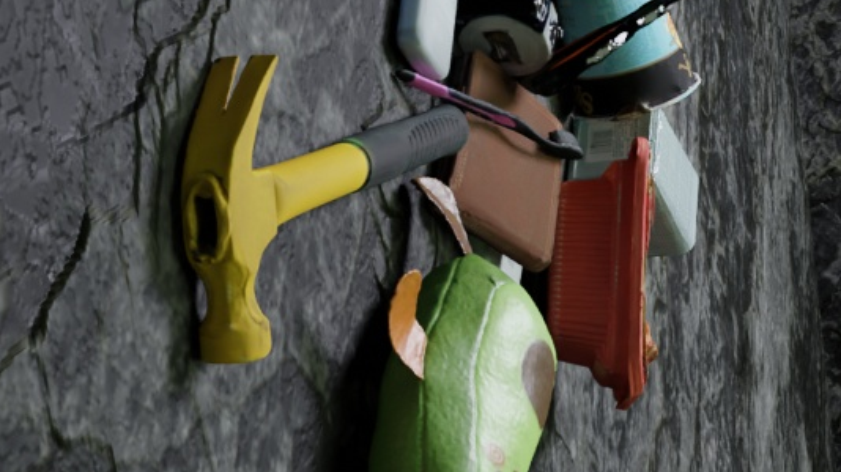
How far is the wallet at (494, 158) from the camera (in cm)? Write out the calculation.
Edges: (471, 56), (541, 271)
Physical span across the view ≈ 14.8 cm
Apparent span = √((541 - 471)² + (271 - 56)²) = 226 px
Focal length ≈ 1450 px
Distance from the camera = focal length × physical span / apparent span = 1450 × 14.8 / 226 = 95.0 cm
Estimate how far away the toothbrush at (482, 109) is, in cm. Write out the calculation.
Edges: (395, 77), (582, 152)
Physical span across the view ≈ 12.8 cm
Apparent span = √((582 - 395)² + (152 - 77)²) = 201 px
Distance from the camera = focal length × physical span / apparent span = 1450 × 12.8 / 201 = 92.3 cm
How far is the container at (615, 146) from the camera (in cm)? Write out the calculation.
Edges: (655, 109), (655, 257)
Physical span across the view ≈ 12.6 cm
Apparent span = 257 - 109 = 148 px
Distance from the camera = focal length × physical span / apparent span = 1450 × 12.6 / 148 = 123.4 cm
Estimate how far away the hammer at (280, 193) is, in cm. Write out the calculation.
Edges: (257, 55), (257, 361)
Physical span across the view ≈ 15.7 cm
Apparent span = 361 - 55 = 306 px
Distance from the camera = focal length × physical span / apparent span = 1450 × 15.7 / 306 = 74.4 cm
